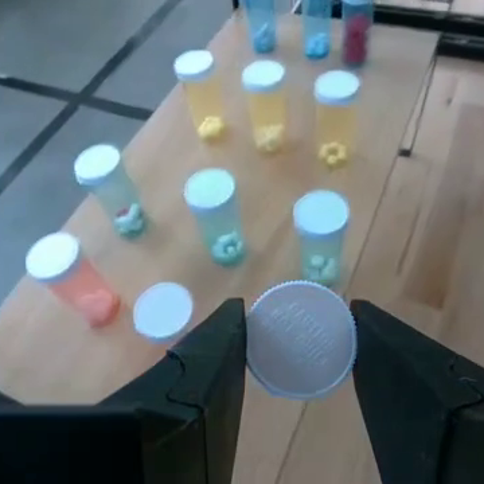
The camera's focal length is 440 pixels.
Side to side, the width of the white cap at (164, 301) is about 2.6 centimeters.
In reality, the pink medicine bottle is 2.4 centimeters wide.
